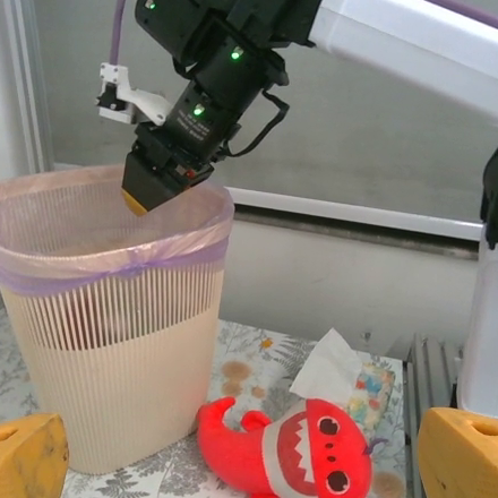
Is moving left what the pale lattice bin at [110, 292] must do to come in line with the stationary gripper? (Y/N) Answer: N
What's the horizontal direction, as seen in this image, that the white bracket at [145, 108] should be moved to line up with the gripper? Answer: right
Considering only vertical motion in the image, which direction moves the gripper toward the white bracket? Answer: up
